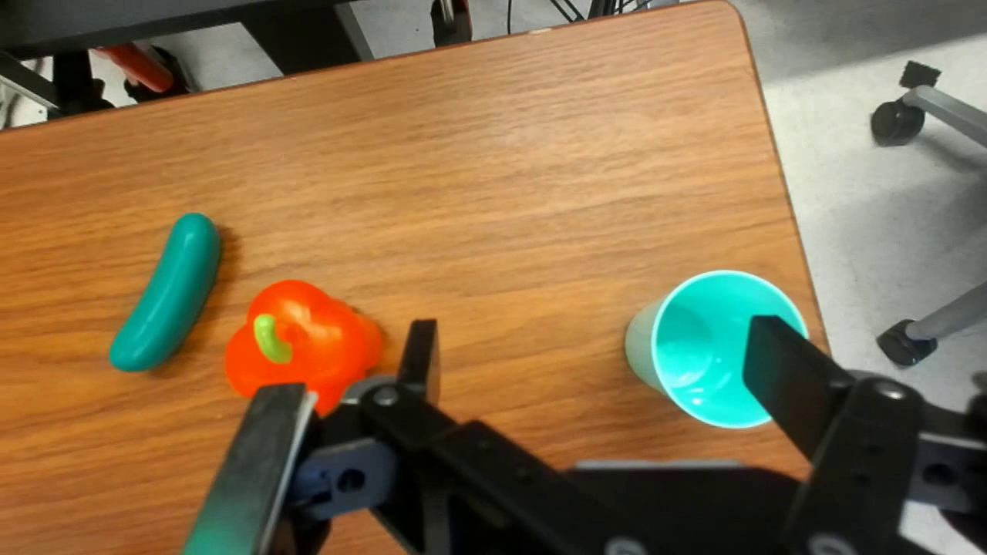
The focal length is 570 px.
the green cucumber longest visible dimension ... 6.9cm
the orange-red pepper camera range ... 19.4cm
